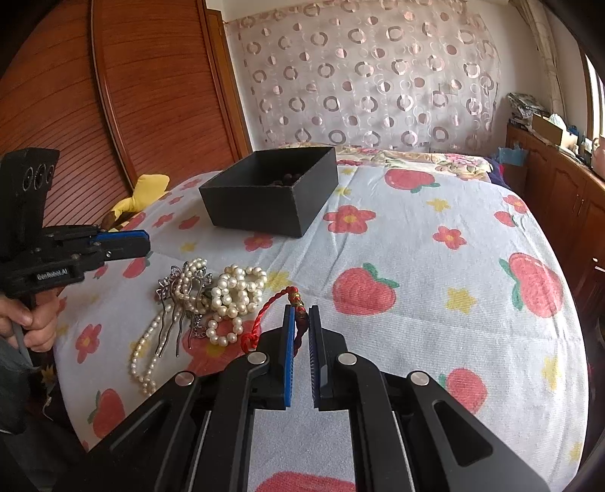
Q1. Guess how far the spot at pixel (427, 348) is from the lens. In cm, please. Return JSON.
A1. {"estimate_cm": 12.3}

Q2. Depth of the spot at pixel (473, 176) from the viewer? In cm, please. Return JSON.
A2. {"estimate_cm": 82.5}

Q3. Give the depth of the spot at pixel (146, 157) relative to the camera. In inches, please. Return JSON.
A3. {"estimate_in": 30.4}

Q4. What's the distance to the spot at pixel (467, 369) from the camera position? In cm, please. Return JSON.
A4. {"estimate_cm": 10.4}

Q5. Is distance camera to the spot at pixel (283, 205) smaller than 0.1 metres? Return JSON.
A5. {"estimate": false}

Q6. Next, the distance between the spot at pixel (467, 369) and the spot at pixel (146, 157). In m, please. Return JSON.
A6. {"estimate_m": 1.129}

